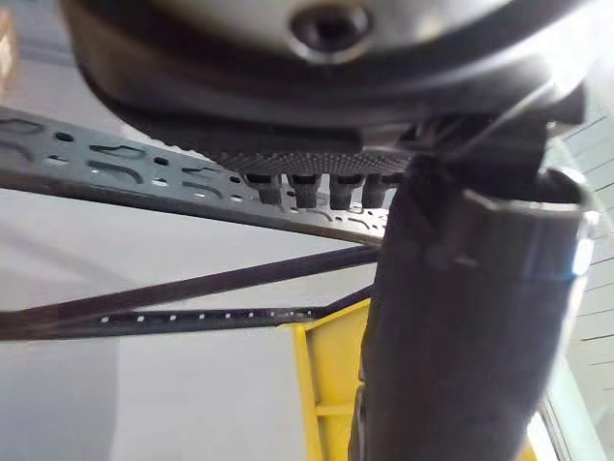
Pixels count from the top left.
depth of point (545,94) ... 4.6 centimetres
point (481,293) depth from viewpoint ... 4.9 centimetres
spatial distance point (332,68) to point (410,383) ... 6.1 centimetres
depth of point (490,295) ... 4.8 centimetres
